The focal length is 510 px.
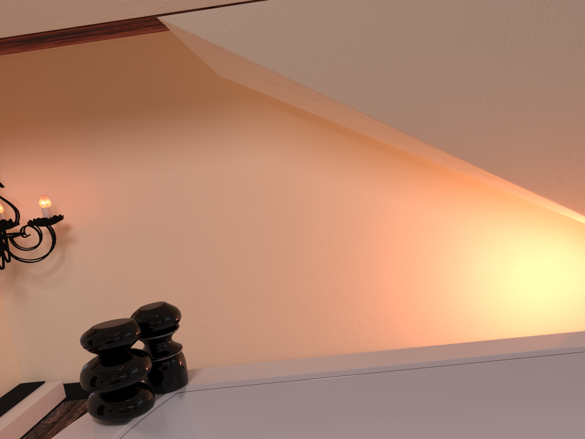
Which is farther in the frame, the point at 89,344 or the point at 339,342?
the point at 339,342

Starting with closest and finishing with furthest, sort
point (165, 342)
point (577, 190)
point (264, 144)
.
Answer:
point (165, 342), point (577, 190), point (264, 144)

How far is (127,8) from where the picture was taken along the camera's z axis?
1.26 metres

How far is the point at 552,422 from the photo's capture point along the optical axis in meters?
1.19

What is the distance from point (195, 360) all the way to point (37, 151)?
1.42m

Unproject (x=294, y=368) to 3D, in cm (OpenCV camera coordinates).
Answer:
(0, 32, 124)

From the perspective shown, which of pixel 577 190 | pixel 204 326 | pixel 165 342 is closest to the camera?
pixel 165 342

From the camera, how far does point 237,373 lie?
1259 millimetres

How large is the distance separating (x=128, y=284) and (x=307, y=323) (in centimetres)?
101

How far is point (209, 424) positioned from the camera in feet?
4.07

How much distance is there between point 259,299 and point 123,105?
1253mm

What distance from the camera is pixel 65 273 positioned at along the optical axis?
2804mm

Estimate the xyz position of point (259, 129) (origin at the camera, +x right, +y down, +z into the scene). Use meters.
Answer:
(-0.17, -0.57, 2.63)

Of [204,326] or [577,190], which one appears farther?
[204,326]

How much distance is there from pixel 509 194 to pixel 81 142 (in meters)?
2.26

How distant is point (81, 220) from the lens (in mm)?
2749

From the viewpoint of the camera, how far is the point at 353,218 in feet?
8.75

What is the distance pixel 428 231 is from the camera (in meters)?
2.66

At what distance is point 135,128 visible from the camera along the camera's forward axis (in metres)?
2.67

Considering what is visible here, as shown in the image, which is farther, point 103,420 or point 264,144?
point 264,144

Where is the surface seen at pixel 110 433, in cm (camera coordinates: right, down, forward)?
(-37, 39, 103)

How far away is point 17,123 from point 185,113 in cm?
91

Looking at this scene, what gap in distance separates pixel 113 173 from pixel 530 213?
220cm
